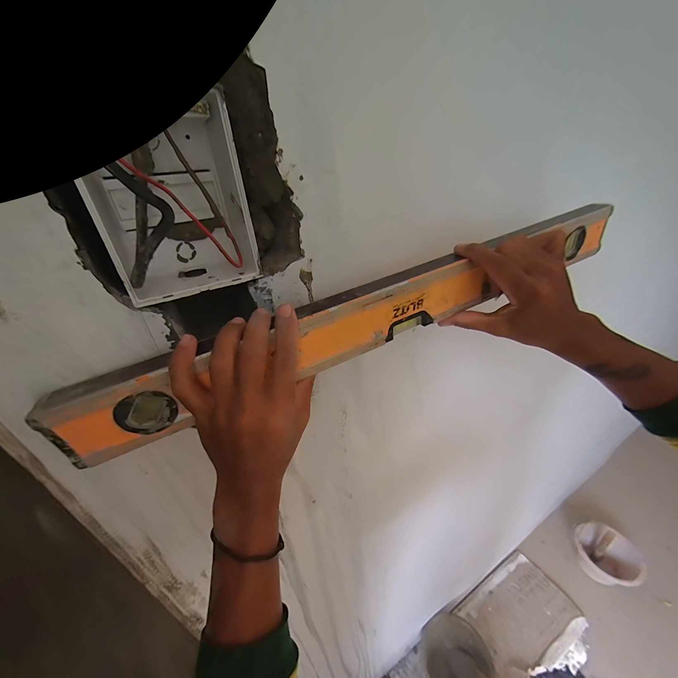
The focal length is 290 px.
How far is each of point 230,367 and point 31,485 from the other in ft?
0.637

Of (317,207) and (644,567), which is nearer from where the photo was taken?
(317,207)

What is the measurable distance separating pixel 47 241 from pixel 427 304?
298 mm

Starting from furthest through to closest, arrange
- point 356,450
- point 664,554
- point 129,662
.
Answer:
point 664,554, point 356,450, point 129,662

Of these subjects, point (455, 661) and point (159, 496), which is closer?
point (159, 496)

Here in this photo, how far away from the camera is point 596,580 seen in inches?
46.52

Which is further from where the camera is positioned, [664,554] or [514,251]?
[664,554]

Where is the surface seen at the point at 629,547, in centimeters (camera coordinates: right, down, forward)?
(119.9, 85.9, 117.7)

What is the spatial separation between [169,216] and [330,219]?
0.437 ft

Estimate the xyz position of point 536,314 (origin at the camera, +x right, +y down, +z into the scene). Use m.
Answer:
(0.188, -0.023, 0.271)

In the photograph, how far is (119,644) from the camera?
0.259 metres

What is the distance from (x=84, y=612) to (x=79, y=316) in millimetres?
246

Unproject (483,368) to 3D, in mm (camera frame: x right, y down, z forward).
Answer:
(447, 91, 879)

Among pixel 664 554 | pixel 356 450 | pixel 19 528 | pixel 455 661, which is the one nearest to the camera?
pixel 19 528

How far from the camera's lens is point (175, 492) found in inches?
12.14

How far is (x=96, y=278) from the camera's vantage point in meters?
0.197

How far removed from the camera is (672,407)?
279 mm

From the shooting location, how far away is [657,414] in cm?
28.9

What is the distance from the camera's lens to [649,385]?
28.0 centimetres

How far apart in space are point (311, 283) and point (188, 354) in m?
0.129

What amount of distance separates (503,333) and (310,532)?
42.7cm

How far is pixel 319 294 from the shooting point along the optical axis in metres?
0.294

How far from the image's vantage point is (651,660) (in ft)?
3.317
